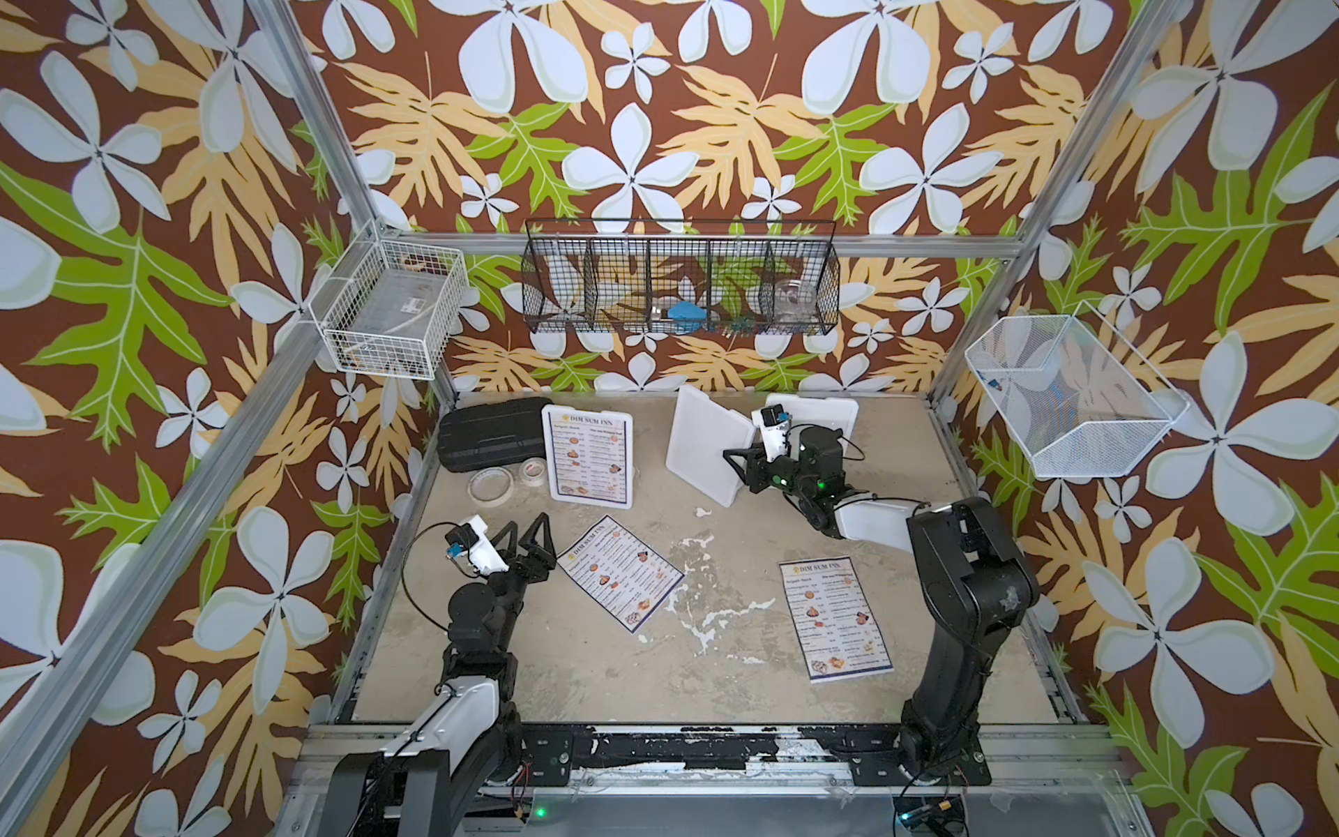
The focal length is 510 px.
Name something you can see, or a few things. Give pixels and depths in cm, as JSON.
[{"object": "white mesh basket", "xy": [1075, 398], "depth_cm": 84.1}, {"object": "black plastic case", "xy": [473, 436], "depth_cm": 106.8}, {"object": "white wire basket", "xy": [389, 307], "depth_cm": 86.3}, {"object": "black wire basket", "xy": [592, 275], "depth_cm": 98.5}, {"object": "black base rail", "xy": [542, 755], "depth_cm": 75.5}, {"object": "blue object in basket", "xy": [687, 316], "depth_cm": 95.8}]
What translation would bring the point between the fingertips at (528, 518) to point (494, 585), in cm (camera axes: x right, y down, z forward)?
-2.2, 8.2, -9.6
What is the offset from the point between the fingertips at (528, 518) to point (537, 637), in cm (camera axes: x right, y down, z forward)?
-0.2, 21.7, 6.5
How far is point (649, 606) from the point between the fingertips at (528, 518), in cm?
26.8
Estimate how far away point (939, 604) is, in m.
0.541
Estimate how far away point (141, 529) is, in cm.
52.3
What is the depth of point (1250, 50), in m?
0.592
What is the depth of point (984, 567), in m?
0.537
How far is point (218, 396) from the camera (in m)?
0.619
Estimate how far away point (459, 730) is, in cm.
52.6
